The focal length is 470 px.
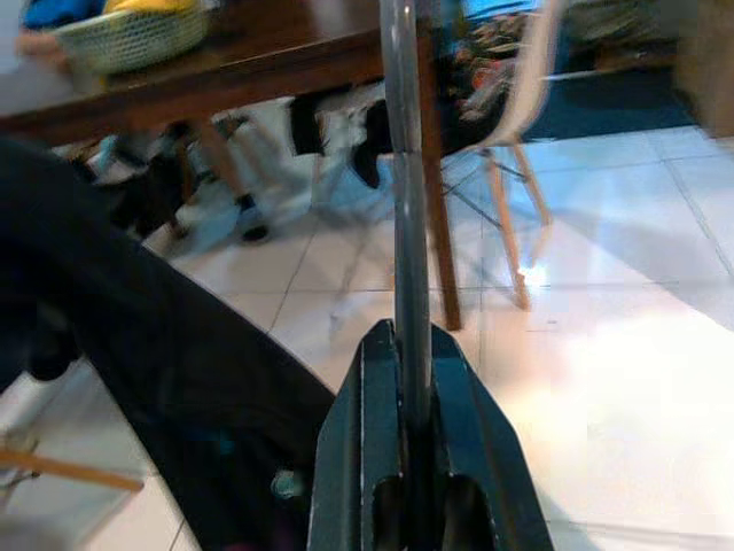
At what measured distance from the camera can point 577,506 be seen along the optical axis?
77.4 centimetres

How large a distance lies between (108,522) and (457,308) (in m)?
0.87

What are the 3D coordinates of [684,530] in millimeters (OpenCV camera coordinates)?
(486, 402, 717)

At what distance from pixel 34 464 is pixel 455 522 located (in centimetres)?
100.7

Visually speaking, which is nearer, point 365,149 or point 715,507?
point 715,507

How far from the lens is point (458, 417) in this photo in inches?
2.88

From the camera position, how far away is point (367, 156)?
1045 mm

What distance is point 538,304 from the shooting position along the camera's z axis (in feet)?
3.71

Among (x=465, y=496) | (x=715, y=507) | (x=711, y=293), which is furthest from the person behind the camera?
(x=711, y=293)

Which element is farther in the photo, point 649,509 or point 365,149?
point 365,149

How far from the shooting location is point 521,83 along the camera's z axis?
0.85 metres

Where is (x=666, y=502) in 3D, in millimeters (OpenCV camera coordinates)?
(484, 376, 752)

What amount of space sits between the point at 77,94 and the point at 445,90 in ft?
2.19

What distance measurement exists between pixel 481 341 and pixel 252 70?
2.441ft

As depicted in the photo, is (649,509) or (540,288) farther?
(540,288)

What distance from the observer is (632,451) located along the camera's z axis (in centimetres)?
82.1

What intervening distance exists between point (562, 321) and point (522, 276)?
0.453 ft

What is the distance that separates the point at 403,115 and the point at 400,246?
21mm

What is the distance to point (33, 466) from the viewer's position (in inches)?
32.02

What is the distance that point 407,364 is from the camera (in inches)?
3.00

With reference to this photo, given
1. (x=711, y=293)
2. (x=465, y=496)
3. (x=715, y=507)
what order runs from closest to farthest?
(x=465, y=496), (x=715, y=507), (x=711, y=293)

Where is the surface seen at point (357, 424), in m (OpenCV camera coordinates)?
(-0.002, 0.024, 0.073)

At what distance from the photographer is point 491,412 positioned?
7.6 cm
